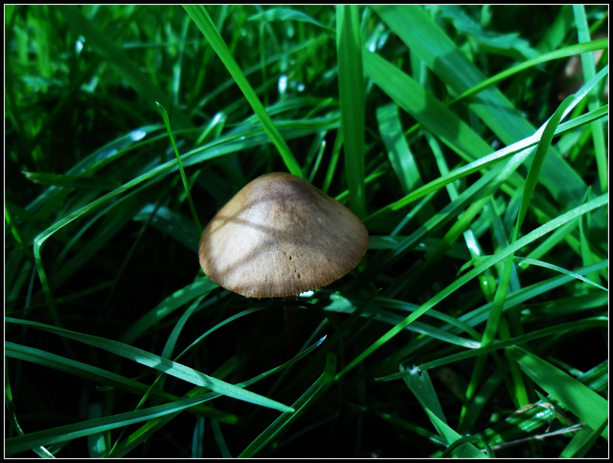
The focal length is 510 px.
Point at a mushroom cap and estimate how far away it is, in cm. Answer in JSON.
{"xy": [281, 239], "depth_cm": 9.6}
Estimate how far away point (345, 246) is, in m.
0.098
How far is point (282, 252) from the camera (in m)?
0.095
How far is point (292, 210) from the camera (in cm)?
9.9
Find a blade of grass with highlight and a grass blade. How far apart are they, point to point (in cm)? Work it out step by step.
Blade of grass with highlight: at (507, 263), depth ≈ 9.4 cm
Grass blade: at (162, 366), depth ≈ 9.1 cm
Offset across the image ≈ 6.6 cm
Depth offset = 9.4 - 9.1 = 0.3 cm
Distance = √(offset across the image² + depth offset²) = √(6.6² + 0.3²) = 6.6 cm
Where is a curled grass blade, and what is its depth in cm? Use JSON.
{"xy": [474, 274], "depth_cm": 9.4}
